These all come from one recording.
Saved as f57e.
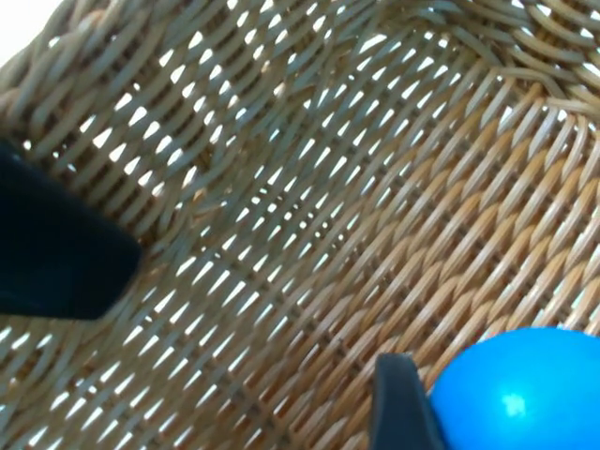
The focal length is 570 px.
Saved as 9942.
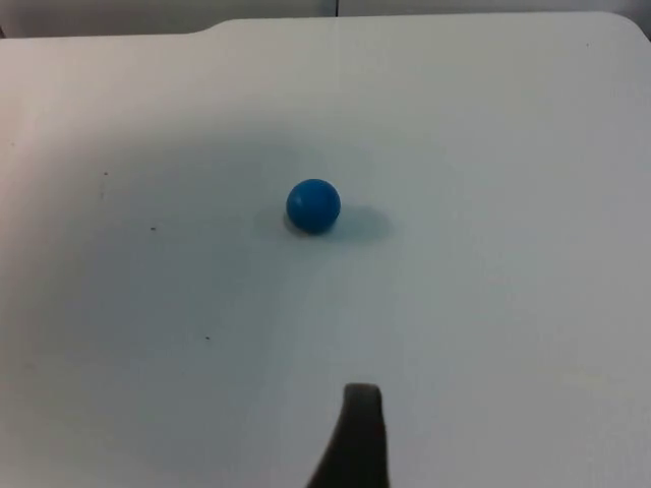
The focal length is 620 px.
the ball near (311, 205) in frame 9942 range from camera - 48.9cm
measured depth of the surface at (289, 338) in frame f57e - 16.6cm
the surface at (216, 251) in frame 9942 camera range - 50.3cm
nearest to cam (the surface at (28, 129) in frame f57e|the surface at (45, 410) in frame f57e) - the surface at (28, 129) in frame f57e
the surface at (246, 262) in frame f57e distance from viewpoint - 17.3cm
